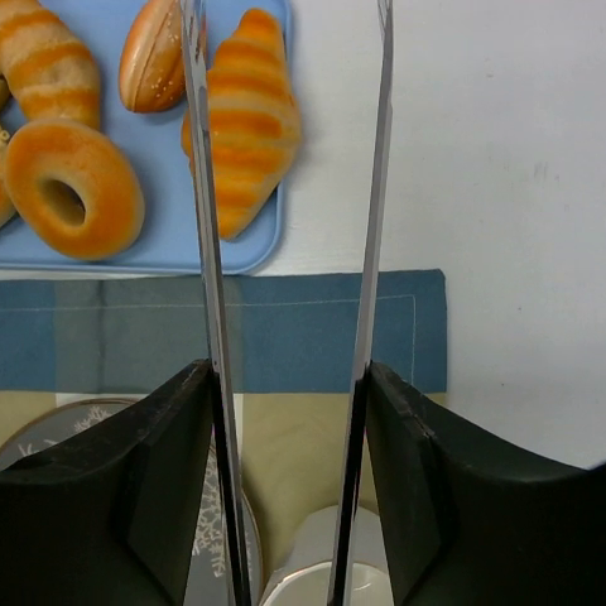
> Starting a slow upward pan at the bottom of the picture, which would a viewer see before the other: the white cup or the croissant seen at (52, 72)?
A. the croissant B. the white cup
B
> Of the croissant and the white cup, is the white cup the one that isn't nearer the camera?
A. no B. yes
A
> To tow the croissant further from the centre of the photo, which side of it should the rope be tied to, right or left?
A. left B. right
A
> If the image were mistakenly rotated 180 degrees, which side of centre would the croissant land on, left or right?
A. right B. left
A
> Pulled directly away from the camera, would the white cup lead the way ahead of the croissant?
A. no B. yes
A
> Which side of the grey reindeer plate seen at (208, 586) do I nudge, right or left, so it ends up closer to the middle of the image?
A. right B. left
B
